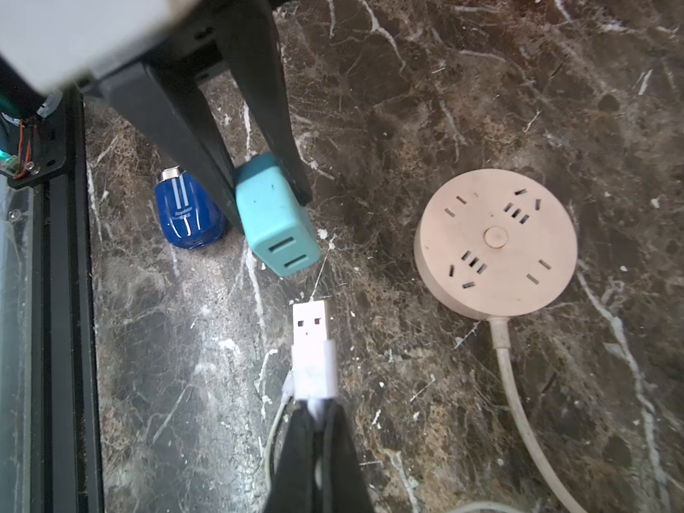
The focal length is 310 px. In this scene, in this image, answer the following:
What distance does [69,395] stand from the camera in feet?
0.80

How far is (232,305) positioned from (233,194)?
0.453ft

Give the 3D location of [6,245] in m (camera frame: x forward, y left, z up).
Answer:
(0.286, 0.343, 0.010)

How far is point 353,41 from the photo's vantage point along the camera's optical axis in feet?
1.04

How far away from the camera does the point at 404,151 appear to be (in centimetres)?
27.9

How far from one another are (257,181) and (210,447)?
0.650ft

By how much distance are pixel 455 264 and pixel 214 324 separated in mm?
193

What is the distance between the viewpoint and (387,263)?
254 mm

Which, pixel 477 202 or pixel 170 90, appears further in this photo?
pixel 477 202

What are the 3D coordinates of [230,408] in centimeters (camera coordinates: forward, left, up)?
(23.4, 8.7, -10.9)

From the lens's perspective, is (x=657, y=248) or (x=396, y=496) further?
(x=657, y=248)

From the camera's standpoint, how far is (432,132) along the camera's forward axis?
282 mm

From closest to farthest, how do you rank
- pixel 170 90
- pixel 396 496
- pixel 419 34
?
pixel 170 90, pixel 396 496, pixel 419 34

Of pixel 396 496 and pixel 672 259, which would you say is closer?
pixel 396 496

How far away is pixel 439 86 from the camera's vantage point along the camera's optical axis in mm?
294

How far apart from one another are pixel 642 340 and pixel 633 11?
277 millimetres

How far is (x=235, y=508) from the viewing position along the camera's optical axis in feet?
0.71

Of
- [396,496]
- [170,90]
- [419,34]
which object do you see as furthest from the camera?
[419,34]

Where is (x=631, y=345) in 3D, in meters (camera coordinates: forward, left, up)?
(0.227, -0.196, -0.056)

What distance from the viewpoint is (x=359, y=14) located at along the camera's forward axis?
326 millimetres

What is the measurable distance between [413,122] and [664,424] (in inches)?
10.43

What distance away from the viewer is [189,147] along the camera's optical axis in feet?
0.40

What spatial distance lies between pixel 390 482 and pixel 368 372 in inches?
2.62
